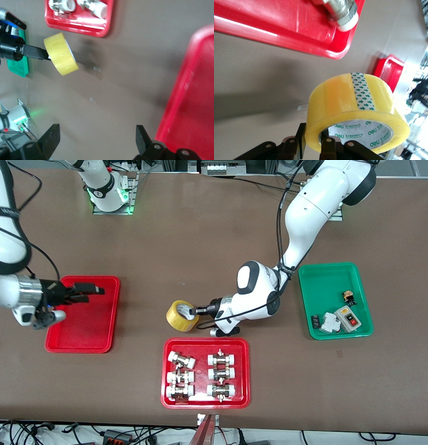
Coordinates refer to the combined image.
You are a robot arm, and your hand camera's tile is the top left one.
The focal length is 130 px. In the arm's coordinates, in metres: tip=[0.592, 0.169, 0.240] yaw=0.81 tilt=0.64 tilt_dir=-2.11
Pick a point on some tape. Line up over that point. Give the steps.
Tape: pixel (61, 53)
Going straight down, the gripper lands at: (155, 83)
Offset right in the image ≈ -0.198 m
Offset up in the image ≈ 0.086 m
Image right, in the arm's axes = (cos(yaw), sin(yaw)) = (cos(0.81), sin(0.81)) = (0.689, 0.724)
Image up, in the arm's axes = (-sin(yaw), cos(yaw)) = (-0.724, 0.689)
Move = offset right * image right + offset up * image up = -0.198 * (0.689, 0.724) + 0.086 * (-0.724, 0.689) = (-0.199, -0.084) m
New position = tip + move = (0.592, 0.169) + (-0.199, -0.084) = (0.393, 0.085) m
Length of the move = sqrt((-0.199)^2 + (-0.084)^2) = 0.216 m
Already lined up (within 0.02 m)? 0.216 >= 0.02, so no
